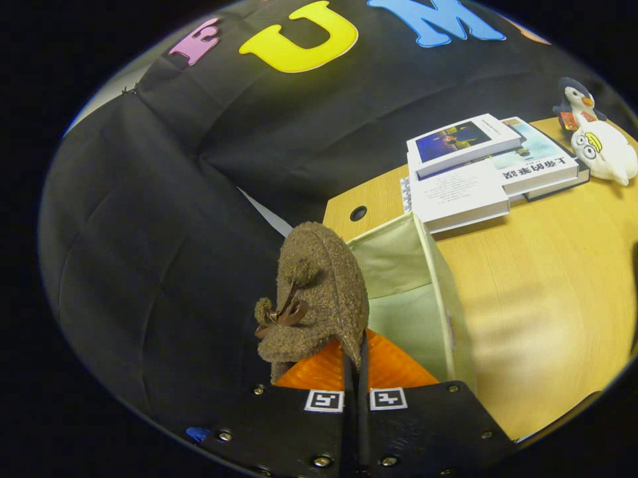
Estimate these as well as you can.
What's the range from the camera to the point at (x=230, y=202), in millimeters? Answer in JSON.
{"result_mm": 850}

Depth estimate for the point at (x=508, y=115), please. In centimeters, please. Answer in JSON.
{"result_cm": 35.7}

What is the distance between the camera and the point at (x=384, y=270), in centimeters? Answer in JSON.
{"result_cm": 30.3}

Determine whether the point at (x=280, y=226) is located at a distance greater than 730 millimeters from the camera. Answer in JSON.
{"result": true}

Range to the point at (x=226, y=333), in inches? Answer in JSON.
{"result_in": 26.7}

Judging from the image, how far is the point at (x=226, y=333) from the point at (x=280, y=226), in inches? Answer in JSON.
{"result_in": 23.9}

